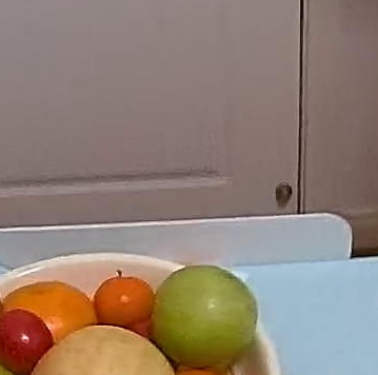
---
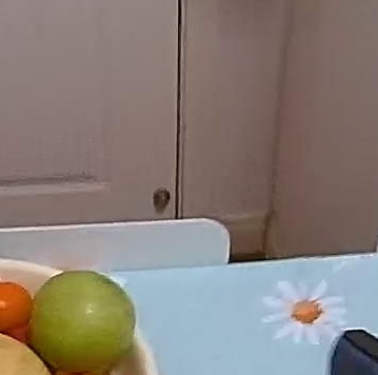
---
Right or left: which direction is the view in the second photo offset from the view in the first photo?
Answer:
right
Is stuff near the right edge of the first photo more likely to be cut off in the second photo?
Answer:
no
